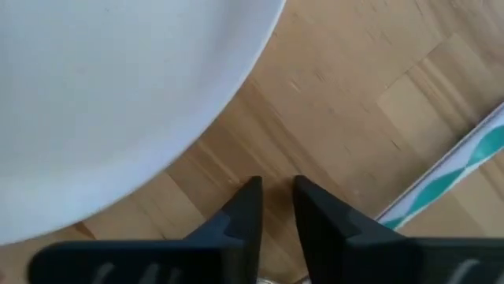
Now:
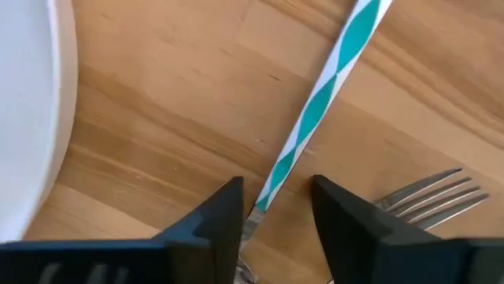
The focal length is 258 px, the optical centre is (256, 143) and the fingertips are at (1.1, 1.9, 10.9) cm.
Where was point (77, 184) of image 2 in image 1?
[177, 174]
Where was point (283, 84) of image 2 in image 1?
[399, 152]
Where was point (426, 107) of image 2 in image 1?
out of view
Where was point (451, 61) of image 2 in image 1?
out of view
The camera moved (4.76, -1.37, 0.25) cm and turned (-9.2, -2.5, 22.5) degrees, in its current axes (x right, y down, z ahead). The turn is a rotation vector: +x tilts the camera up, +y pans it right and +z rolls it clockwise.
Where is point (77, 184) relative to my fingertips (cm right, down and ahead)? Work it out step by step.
Same point in image 1: (177, 174)
Lens distortion: small
Corrected for the turn = (177, 174) rotated by (9.2, 2.5, -22.5) degrees = (199, 158)
Disparity in x = 199 - 77 = 122 px
Pixels from centre = 199 - 256 = -57 px
Depth = (focal length * move right - pixels from centre * move ahead) / disparity = (258 * 4.76 - (-57) * 0.25) / 122 = (1228.08 - (-14.25)) / 122 = 1242.33 / 122 = 10.2 cm
Right of the camera = (x - centre x) * depth / focal length = (77 - 256) * 10.2 / 258 = -7.1 cm
Down from the camera = (y - centre y) * depth / focal length = (184 - 143) * 10.2 / 258 = 1.6 cm
From the fingertips = (right, down, depth) - fingertips = (-7.1, 1.6, 10.2) - (1.1, 1.9, 10.9) = (-8.2, -0.3, -0.7) cm
Would the fingertips close on that exact spot? no
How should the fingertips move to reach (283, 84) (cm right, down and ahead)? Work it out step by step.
Same point in image 1: (399, 152)
Lens distortion: small
Corrected for the turn = (399, 152) rotated by (9.2, 2.5, -22.5) degrees = (402, 50)
Disparity in x = 402 - 283 = 119 px
Pixels from centre = 402 - 256 = 146 px
Depth = (focal length * move right - pixels from centre * move ahead) / disparity = (258 * 4.76 - 146 * 0.25) / 119 = (1228.08 - 36.5) / 119 = 1191.58 / 119 = 10.0 cm
Right of the camera = (x - centre x) * depth / focal length = (283 - 256) * 10.0 / 258 = 1.0 cm
Down from the camera = (y - centre y) * depth / focal length = (84 - 143) * 10.0 / 258 = -2.3 cm
From the fingertips = (right, down, depth) - fingertips = (1.0, -2.3, 10.0) - (1.1, 1.9, 10.9) = (-0.1, -4.2, -0.9) cm
Would the fingertips close on that exact spot? no
